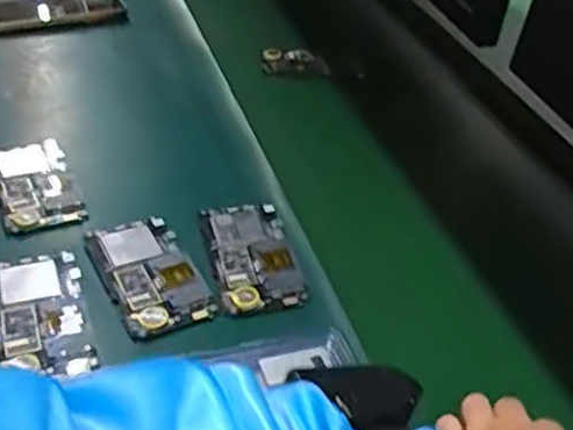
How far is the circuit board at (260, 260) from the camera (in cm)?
61.7
